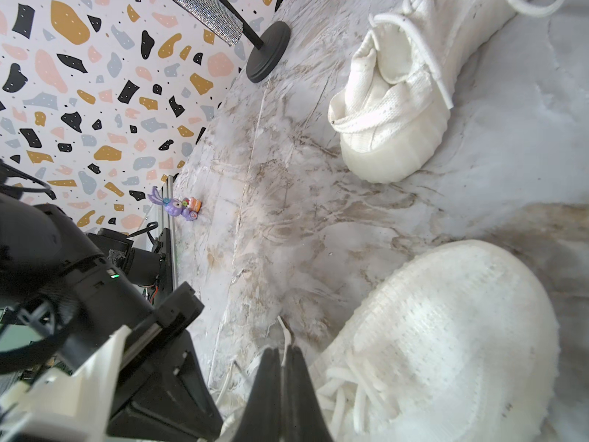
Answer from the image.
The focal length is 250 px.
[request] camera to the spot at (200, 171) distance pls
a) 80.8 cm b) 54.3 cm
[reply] b
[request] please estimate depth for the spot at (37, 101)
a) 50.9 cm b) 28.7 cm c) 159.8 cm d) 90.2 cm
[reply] a
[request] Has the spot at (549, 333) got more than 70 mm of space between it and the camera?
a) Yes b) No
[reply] a
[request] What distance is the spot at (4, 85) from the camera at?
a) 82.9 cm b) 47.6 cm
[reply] b
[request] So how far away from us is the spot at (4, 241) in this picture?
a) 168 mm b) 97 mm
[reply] b
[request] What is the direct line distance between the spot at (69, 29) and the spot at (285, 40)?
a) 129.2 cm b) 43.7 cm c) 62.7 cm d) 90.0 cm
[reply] b
